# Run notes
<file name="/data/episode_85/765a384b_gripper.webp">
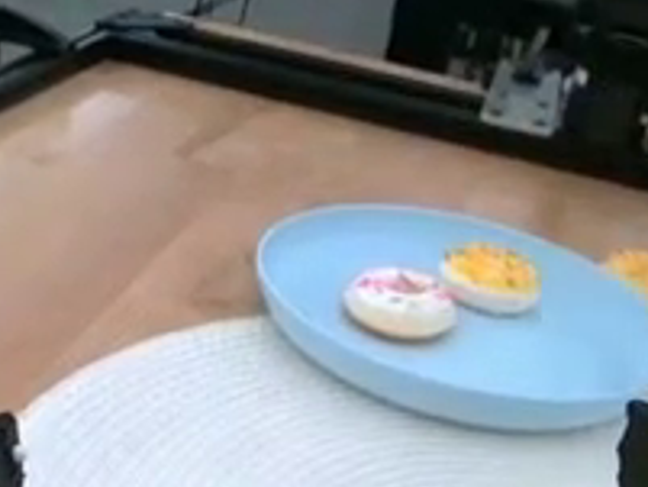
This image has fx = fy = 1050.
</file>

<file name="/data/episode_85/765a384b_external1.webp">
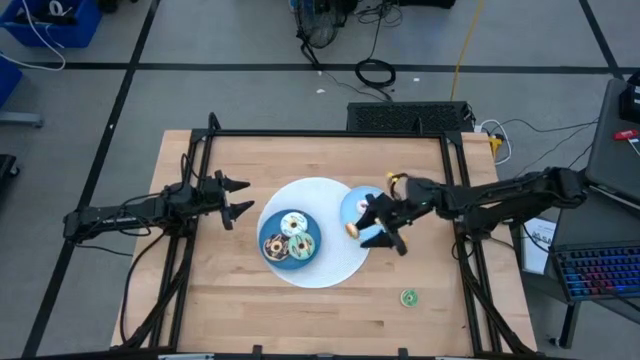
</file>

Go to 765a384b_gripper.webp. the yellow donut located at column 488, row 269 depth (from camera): 506 mm
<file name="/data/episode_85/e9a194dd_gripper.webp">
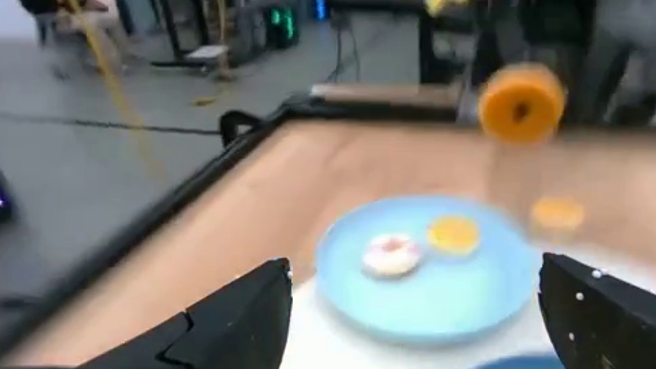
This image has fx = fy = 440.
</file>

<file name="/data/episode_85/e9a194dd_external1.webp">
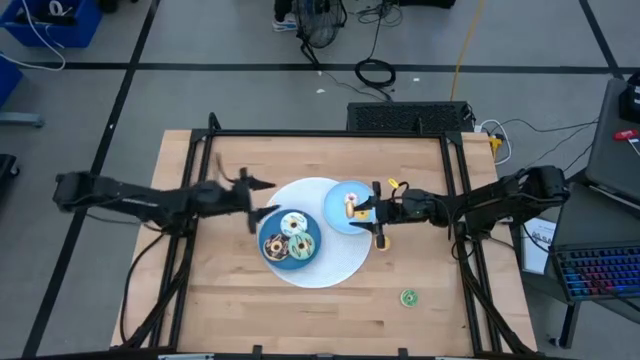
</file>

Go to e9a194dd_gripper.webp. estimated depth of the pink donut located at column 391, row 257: 383 mm
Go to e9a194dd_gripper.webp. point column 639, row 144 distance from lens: 555 mm
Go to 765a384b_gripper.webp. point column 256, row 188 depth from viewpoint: 606 mm
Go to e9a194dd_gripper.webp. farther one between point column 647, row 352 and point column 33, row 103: Point column 33, row 103
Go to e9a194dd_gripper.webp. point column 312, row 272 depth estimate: 404 mm
